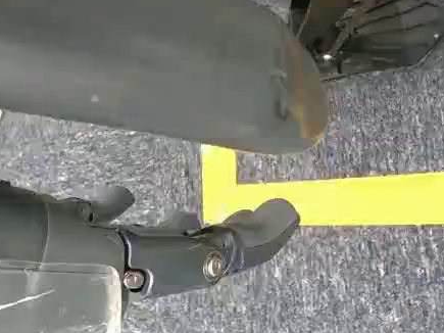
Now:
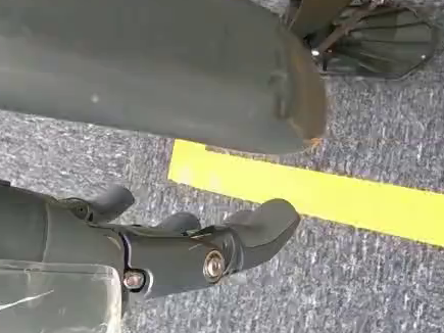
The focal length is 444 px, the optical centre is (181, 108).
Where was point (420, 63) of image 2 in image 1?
[434, 43]
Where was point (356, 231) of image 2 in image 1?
[419, 229]
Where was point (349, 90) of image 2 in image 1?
[369, 87]
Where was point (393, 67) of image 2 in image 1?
[408, 54]
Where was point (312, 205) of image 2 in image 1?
[366, 214]
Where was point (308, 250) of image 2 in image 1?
[374, 263]
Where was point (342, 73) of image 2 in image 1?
[357, 72]
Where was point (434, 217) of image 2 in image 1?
out of view
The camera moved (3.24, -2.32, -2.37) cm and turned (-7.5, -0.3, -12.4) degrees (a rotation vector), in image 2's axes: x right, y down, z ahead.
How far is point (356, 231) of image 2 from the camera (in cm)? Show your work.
Same point in image 1: (419, 229)
Lens distortion: small
With the camera's turn undone = (419, 229) rotated by (7.5, 0.3, 12.4) degrees = (390, 216)
Disparity in x = 390 − 356 = 34 px
Pixels from centre = 390 − 181 = 209 px
Depth = (focal length × move right − pixels from centre × move ahead) / disparity = (444 × 3.24 − 209 × (-2.37)) / 34 = (1438.56 − (-495.33)) / 34 = 1933.89 / 34 = 56.9 cm
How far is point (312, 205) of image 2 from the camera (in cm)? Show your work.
Same point in image 1: (366, 214)
Lens distortion: small
With the camera's turn undone = (366, 214) rotated by (7.5, 0.3, 12.4) degrees = (343, 191)
Disparity in x = 343 − 312 = 31 px
Pixels from centre = 343 − 181 = 162 px
Depth = (focal length × move right − pixels from centre × move ahead) / disparity = (444 × 3.24 − 162 × (-2.37)) / 31 = (1438.56 − (-383.94)) / 31 = 1822.5 / 31 = 58.8 cm
